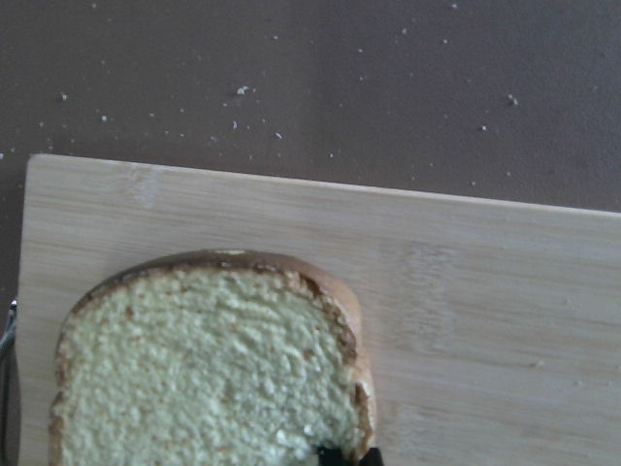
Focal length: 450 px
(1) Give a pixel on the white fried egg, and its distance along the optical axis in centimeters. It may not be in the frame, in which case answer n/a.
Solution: n/a
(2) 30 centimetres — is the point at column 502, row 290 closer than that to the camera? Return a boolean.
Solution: True
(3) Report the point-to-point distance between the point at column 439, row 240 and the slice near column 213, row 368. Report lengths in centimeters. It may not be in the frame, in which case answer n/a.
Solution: About 8.7 centimetres, straight-line.
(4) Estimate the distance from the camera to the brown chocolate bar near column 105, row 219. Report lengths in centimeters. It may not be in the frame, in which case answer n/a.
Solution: n/a
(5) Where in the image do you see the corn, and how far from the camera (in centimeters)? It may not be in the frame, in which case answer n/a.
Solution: n/a
